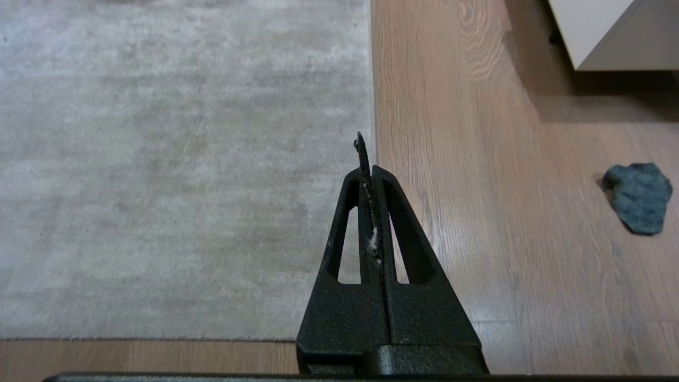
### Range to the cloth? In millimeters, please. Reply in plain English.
It's about 742 mm away.

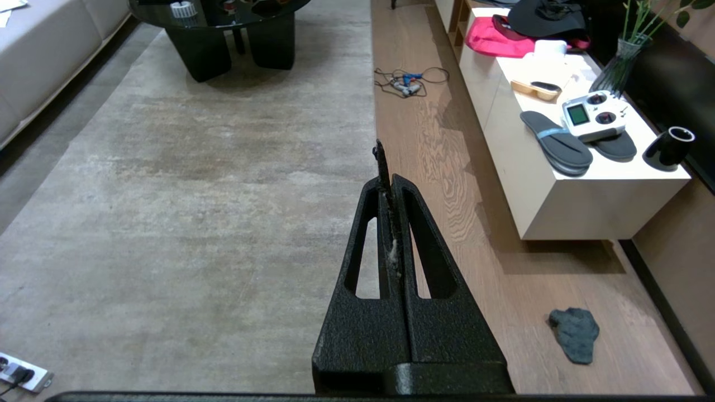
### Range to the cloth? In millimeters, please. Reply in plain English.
It's about 1075 mm away.

